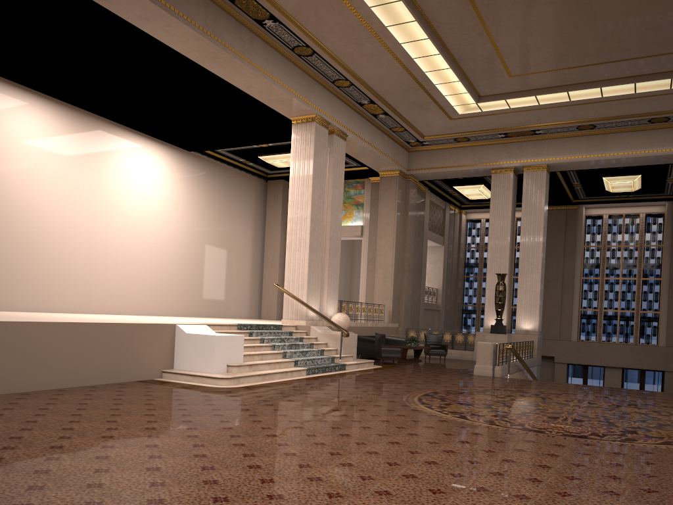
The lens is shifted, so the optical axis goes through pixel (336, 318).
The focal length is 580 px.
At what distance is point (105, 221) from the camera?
16.1 meters

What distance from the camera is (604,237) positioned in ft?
79.3

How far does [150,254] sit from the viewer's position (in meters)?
17.6

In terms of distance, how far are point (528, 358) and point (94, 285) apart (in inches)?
506

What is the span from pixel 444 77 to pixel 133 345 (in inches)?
396

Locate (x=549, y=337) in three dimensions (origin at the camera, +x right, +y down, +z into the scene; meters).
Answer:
(9.03, 0.79, 24.52)

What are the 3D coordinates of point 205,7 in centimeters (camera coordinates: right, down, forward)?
(-246, -584, 1086)

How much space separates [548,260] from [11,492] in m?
23.9

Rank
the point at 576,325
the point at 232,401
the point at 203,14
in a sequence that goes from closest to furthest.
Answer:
the point at 232,401
the point at 203,14
the point at 576,325

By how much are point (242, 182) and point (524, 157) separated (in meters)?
9.92

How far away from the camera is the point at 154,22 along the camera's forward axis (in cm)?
1040

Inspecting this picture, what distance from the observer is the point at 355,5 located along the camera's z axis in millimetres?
11285

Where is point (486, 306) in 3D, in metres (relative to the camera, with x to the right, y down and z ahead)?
(4.96, -0.40, 19.11)

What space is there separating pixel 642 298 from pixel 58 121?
71.5 ft

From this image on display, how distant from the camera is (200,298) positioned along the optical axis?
64.4 ft

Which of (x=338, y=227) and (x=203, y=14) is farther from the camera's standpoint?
(x=338, y=227)

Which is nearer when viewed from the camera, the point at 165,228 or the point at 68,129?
the point at 68,129

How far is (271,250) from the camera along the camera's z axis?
22297mm

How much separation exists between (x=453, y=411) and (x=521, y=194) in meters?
16.8

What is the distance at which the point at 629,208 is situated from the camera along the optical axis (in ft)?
77.9

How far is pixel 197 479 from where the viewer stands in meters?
4.27

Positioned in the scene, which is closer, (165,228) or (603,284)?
(165,228)

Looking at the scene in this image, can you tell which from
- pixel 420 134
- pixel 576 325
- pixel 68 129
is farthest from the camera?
pixel 576 325
